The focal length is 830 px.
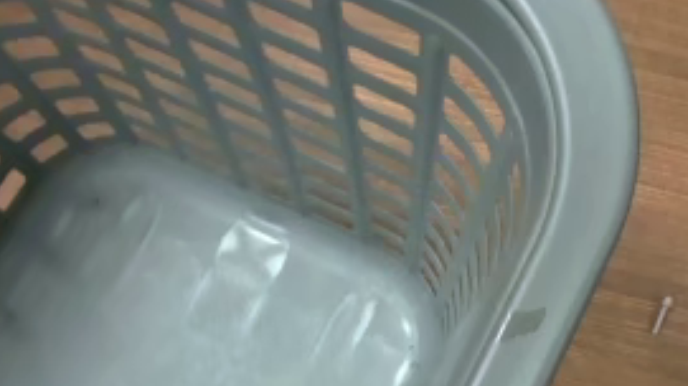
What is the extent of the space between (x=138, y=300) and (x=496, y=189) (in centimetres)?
25.6

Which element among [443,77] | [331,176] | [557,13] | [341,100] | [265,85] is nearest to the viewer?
[557,13]

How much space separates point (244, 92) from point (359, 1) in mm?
115

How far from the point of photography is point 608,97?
18.4 centimetres

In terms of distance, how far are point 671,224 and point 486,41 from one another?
0.283 meters

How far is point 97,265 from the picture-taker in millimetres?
457

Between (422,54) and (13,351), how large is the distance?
0.299 m

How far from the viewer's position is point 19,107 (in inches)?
16.69

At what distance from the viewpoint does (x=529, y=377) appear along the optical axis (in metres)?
0.163

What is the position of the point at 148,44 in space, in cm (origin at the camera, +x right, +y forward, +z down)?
(-7.3, 34.9, -5.6)

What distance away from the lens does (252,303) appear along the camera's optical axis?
44.1 centimetres

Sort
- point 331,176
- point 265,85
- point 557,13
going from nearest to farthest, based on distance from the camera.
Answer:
point 557,13
point 265,85
point 331,176

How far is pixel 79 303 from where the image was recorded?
45.2 cm

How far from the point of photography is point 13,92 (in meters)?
0.421

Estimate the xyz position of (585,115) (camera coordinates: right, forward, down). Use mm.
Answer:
(55, 183, -18)

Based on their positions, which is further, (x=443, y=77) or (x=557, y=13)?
(x=443, y=77)

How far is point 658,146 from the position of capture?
467 mm

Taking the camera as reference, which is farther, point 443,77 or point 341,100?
point 341,100

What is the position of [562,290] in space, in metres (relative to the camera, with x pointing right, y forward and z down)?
(0.046, 0.169, 0.020)

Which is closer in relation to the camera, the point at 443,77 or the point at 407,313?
the point at 443,77

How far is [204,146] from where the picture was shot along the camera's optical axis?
42.6cm

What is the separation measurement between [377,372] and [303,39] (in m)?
0.193

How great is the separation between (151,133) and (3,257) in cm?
10.0
